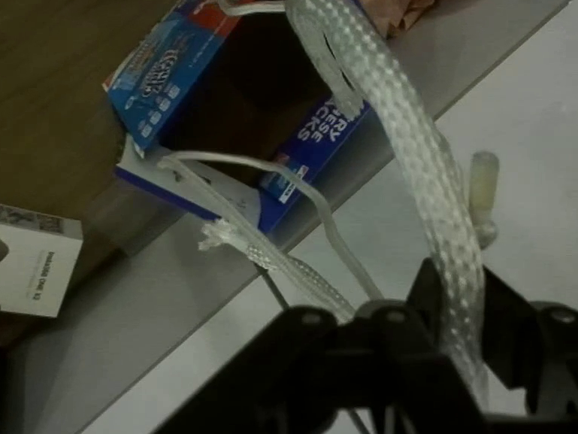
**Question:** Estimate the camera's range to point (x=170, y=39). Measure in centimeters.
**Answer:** Estimated at 57.7cm.

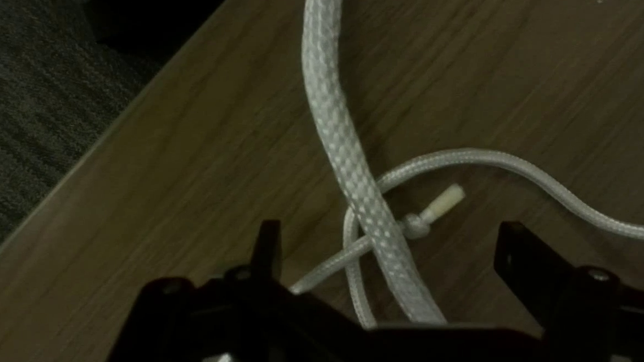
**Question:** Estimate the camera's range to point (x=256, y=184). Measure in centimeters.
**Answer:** Estimated at 17.0cm.

